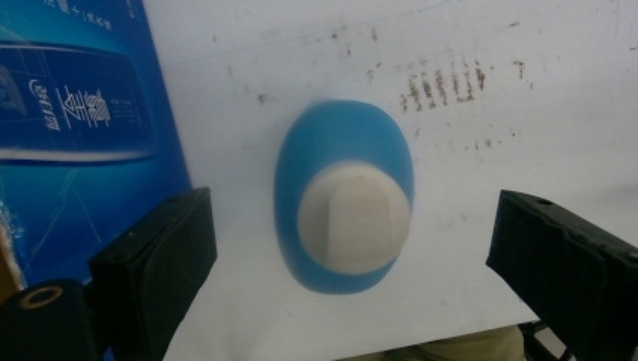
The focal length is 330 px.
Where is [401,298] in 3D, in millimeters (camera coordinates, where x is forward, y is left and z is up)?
(310, -77, -112)

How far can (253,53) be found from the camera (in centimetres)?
25.9

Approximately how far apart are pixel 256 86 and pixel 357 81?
0.082 meters

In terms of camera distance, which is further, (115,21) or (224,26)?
(224,26)

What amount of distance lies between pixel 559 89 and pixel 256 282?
0.311 m

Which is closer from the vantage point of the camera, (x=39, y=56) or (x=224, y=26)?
(x=39, y=56)

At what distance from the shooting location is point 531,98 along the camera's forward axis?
27.3cm

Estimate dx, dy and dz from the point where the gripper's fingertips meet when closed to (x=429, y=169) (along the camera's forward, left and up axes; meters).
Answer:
(0.170, -0.086, 0.018)

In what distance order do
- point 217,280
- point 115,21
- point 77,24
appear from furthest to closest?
point 217,280 → point 115,21 → point 77,24

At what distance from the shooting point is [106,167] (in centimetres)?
17.0

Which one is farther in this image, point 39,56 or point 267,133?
point 267,133

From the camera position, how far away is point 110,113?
18.2 centimetres

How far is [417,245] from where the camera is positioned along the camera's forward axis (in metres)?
0.299

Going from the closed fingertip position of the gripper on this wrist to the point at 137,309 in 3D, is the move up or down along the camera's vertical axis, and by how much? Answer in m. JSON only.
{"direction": "down", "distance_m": 0.017}

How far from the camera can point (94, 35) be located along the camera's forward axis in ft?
0.591

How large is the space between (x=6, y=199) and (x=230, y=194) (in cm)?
17.1

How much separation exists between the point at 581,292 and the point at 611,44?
0.303 meters

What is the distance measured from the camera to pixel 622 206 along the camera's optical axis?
296 millimetres

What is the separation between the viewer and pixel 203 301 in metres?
0.302

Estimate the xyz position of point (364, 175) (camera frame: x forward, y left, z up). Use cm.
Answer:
(8.6, -1.2, 0.2)

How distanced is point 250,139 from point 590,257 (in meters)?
0.242

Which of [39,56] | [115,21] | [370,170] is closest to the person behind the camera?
[370,170]

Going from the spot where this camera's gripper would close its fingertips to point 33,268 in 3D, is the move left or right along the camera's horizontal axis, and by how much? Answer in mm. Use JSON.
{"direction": "left", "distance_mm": 116}

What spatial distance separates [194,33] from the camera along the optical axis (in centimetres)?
25.5

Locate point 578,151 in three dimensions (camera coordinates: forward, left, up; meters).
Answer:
(0.284, -0.227, 0.026)

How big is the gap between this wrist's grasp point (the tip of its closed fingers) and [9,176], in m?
0.122

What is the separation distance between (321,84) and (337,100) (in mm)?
18
